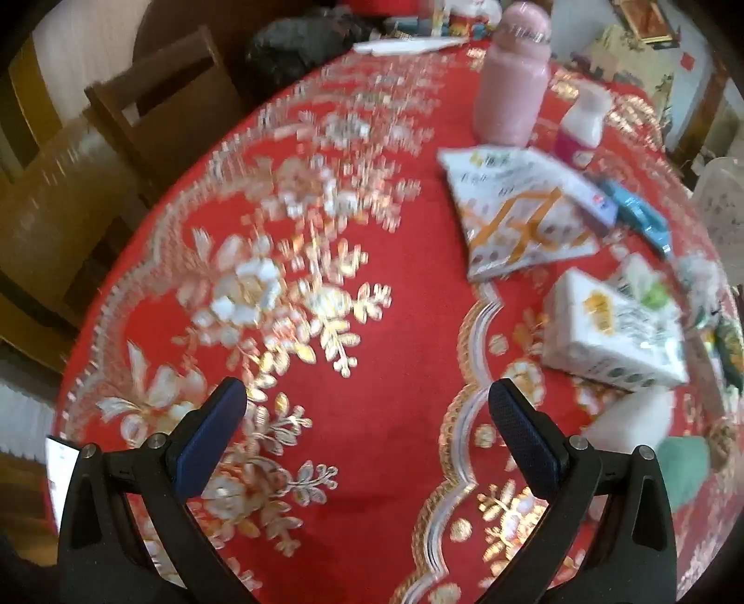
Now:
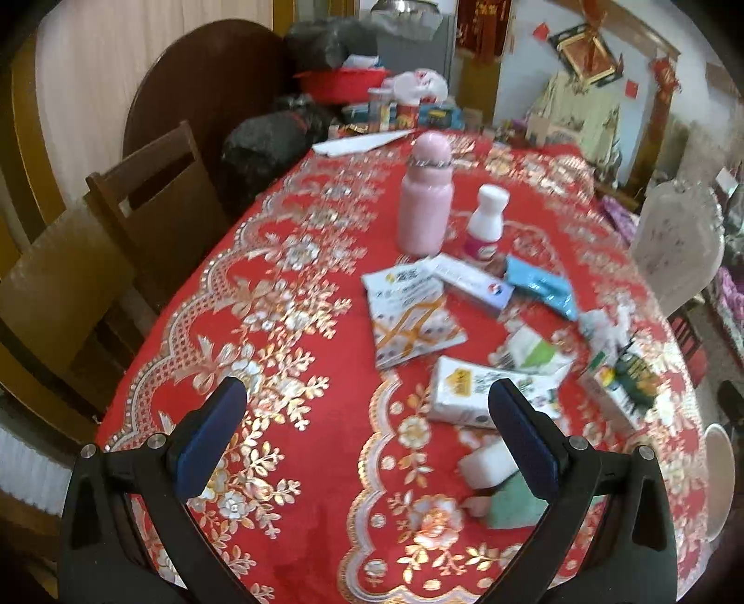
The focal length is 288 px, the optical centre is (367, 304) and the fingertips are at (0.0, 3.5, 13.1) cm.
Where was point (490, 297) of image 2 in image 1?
[597, 209]
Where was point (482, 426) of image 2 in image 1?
[608, 383]
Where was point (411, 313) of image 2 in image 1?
[515, 204]
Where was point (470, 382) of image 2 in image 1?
[610, 314]
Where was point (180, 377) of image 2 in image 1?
[163, 290]
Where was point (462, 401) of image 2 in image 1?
[605, 342]
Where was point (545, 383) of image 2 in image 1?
[674, 332]
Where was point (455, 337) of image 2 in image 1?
[582, 245]
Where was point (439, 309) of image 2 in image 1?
[559, 201]
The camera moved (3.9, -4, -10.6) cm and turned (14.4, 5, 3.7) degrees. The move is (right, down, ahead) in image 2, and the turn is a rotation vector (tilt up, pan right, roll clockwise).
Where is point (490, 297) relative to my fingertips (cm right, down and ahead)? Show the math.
Same point in image 1: (597, 209)
Lens distortion: too large to triangulate
Depth by eye ≈ 33.5 cm
Right of the camera ≈ 15.3 cm
Down from the camera ≈ -0.9 cm
From the fingertips = (right, down, depth) − fingertips = (15.3, -0.9, 33.5) − (0.0, 3.5, 13.1) = (15.3, -4.4, 20.4) cm
Would the fingertips close on that exact spot? no
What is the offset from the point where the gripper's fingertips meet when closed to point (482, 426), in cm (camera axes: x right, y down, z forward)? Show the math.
Same point in image 1: (608, 383)
Lens distortion: too large to triangulate
Depth by eye ≈ 23.5 cm
Right of the camera ≈ 10.8 cm
Down from the camera ≈ 11.4 cm
From the fingertips = (right, down, depth) − fingertips = (10.8, 11.4, 23.5) − (0.0, 3.5, 13.1) = (10.8, 7.9, 10.4) cm
Would the fingertips close on that exact spot? no
